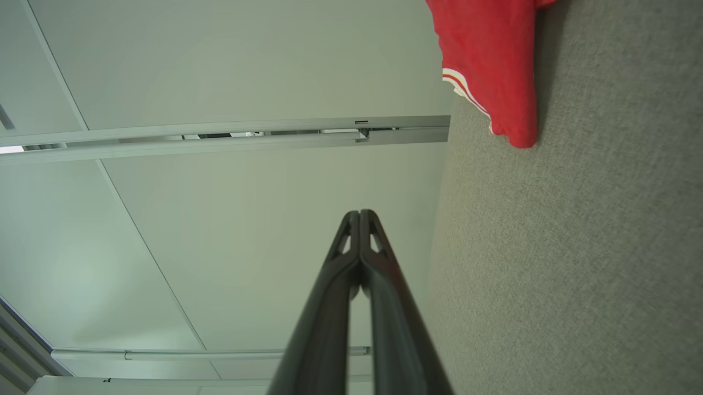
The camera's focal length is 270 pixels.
Depth-wise, which is further back, the garment seen at 489,60 or the spot at pixel 135,128? Answer: spot at pixel 135,128
What distance separates the spot at pixel 253,215 from the camera in metres? Answer: 0.521
Find the distance between the spot at pixel 86,39 and the camera. (Unit: metres) Answer: 0.382
how far away is the garment seen at 489,60 from the spot at pixel 138,352
(Unit: metres) Answer: 0.993
what is distance of the spot at pixel 254,200 to the camera
(Unit: metres) Answer: 0.506
What's the distance to the spot at pixel 138,352 from the camera position in metres? Answer: 0.711
Which one's further back, the spot at pixel 612,277 or the spot at pixel 454,245? Answer: spot at pixel 454,245
